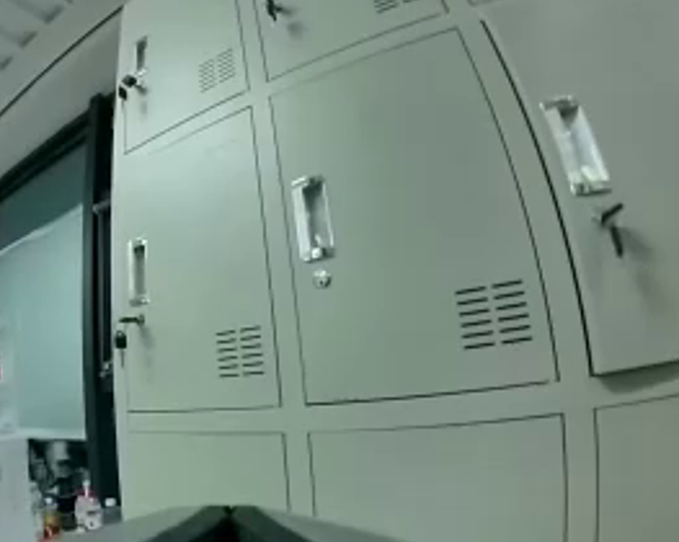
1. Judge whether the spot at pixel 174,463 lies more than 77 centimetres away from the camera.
no
